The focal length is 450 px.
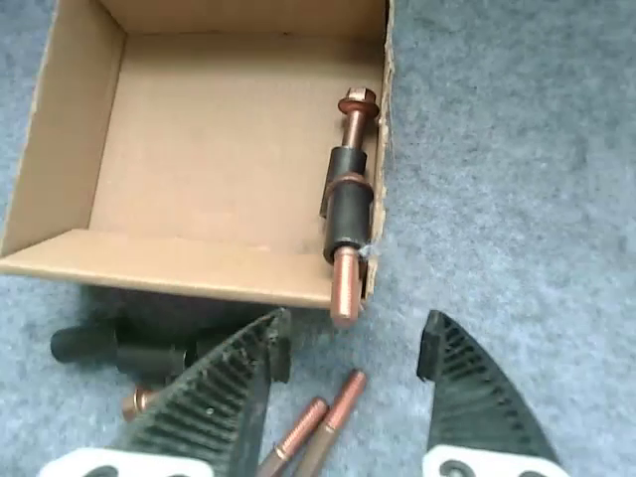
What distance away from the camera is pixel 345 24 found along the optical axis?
22.8 cm

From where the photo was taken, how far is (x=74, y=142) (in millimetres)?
217

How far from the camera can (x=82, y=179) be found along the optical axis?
226 mm

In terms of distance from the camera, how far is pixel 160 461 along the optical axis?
7.4 cm

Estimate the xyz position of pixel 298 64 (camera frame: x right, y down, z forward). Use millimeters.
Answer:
(-17, -94, 240)

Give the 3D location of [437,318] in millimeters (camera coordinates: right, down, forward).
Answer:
(30, 22, 123)

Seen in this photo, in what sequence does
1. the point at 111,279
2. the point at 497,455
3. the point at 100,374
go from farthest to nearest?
the point at 100,374 > the point at 111,279 > the point at 497,455

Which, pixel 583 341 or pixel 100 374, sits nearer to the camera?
pixel 583 341

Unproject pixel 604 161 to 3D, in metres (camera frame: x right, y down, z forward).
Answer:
(0.129, -0.037, 0.212)

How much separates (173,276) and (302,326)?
0.068 m

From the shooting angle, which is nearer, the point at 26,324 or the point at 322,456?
the point at 322,456

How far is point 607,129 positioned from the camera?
214 mm

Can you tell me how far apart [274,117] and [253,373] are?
16.8 centimetres

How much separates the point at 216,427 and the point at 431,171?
0.170m

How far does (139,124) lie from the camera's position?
24.5cm

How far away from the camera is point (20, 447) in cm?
22.4

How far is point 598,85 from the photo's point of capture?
0.219m

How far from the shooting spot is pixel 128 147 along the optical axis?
24.3 cm

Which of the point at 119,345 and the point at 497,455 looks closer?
the point at 497,455

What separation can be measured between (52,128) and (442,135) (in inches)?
7.22

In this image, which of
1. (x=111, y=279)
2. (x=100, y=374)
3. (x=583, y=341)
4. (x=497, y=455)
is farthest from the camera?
(x=100, y=374)

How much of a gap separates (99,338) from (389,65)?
18.2cm

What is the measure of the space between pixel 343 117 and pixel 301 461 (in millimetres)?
167
